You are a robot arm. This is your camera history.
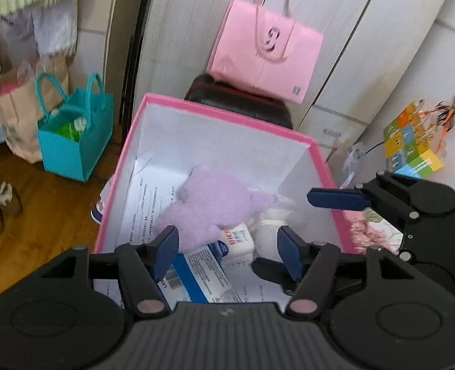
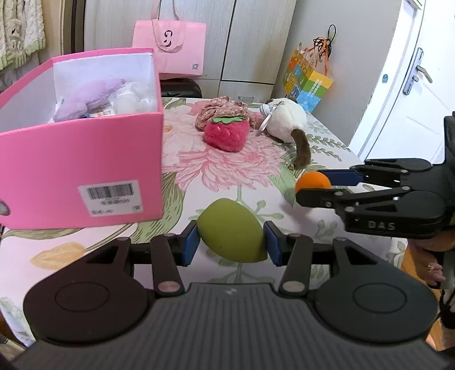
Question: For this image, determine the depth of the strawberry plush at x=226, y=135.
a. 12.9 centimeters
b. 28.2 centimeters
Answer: b

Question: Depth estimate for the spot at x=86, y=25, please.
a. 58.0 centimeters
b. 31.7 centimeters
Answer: a

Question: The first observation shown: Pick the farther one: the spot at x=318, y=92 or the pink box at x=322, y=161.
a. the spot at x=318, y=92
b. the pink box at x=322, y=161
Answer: a

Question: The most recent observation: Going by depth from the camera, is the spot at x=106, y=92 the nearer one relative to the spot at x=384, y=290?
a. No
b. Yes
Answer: a

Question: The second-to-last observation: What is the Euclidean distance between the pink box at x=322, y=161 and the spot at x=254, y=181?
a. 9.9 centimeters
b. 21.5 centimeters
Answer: a

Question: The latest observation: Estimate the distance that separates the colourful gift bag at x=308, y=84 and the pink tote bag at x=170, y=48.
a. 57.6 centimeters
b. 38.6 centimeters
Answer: a

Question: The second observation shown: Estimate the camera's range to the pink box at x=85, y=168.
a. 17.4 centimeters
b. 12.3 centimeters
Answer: b

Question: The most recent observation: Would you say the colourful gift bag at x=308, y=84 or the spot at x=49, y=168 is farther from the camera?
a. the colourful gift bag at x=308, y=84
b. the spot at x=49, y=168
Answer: a

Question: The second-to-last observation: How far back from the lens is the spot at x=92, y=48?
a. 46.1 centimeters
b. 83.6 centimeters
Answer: b

